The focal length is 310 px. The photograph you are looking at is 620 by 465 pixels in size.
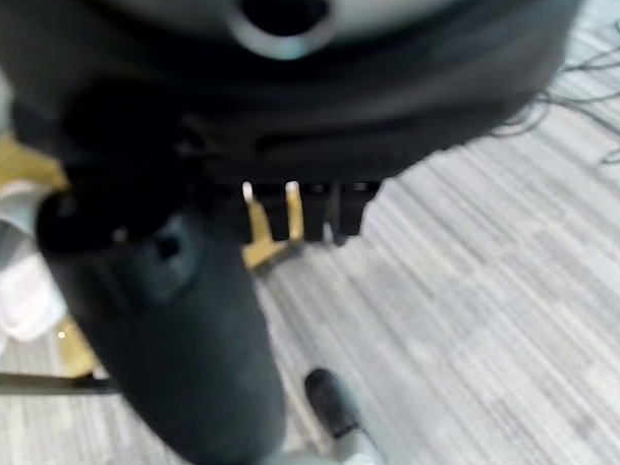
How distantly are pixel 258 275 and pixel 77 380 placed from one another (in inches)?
13.47

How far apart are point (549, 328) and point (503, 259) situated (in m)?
0.13

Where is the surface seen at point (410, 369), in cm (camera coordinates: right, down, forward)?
(17.0, 23.0, 50.4)

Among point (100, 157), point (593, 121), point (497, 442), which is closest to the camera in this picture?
point (100, 157)

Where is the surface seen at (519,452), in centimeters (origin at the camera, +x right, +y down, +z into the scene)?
(30.9, 32.4, 43.3)

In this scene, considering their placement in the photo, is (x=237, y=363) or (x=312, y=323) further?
(x=312, y=323)

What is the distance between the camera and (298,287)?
0.60 metres

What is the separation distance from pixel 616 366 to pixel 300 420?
0.50 meters

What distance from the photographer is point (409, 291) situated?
1.824 feet

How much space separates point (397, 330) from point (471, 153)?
1.334 ft

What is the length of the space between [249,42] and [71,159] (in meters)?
0.05

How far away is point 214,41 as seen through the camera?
0.148 ft

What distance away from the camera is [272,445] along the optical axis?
104mm

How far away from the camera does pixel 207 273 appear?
0.07 m

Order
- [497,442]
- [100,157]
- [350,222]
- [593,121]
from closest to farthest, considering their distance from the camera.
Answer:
1. [100,157]
2. [350,222]
3. [497,442]
4. [593,121]

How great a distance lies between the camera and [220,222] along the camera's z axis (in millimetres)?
74

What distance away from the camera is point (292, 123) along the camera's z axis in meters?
0.06

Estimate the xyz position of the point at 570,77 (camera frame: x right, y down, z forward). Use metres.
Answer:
(0.580, -0.344, 0.680)

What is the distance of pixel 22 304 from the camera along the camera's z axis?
355 millimetres

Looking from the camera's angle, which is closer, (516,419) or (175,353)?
(175,353)

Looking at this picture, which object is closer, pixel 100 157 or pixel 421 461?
pixel 100 157

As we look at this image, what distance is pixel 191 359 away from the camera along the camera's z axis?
0.07 metres

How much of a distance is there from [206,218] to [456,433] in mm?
556
